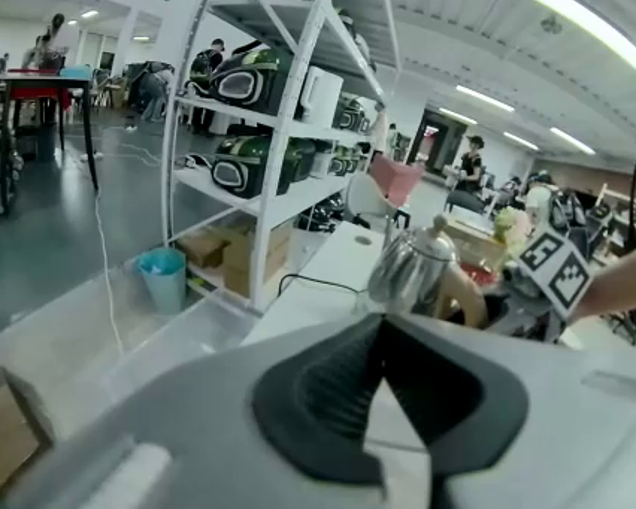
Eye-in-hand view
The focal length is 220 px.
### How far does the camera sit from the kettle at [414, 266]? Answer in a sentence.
Seen from the camera, the kettle at [414, 266] lies at a depth of 0.30 m.

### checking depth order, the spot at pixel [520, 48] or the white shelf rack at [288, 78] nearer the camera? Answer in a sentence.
Of the spot at pixel [520, 48] and the white shelf rack at [288, 78], the camera is closer to the white shelf rack at [288, 78].

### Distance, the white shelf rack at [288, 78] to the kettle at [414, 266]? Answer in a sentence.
The distance separating the white shelf rack at [288, 78] and the kettle at [414, 266] is roughly 0.67 m.

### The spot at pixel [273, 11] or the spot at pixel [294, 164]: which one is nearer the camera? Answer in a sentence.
Of the spot at pixel [273, 11] and the spot at pixel [294, 164], the camera is closer to the spot at pixel [273, 11].

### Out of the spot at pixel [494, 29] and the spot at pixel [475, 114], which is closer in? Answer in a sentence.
In the comparison between the spot at pixel [494, 29] and the spot at pixel [475, 114], the closer to the camera is the spot at pixel [494, 29].

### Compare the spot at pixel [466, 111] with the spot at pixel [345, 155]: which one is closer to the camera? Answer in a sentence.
Of the spot at pixel [466, 111] and the spot at pixel [345, 155], the one in front from the camera's view is the spot at pixel [345, 155].

